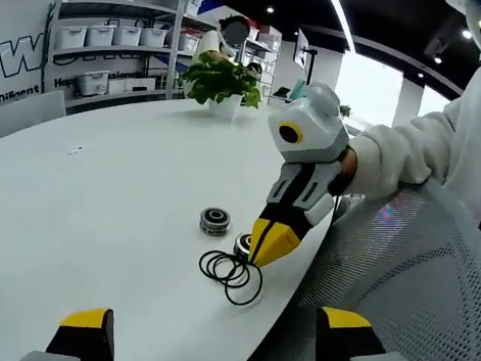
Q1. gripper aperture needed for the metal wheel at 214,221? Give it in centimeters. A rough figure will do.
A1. around 4 cm

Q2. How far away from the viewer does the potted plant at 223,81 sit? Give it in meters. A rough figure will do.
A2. around 0.79 m

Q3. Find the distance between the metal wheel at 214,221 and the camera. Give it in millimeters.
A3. around 290 mm

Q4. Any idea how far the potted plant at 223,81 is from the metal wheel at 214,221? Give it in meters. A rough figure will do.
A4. around 0.75 m

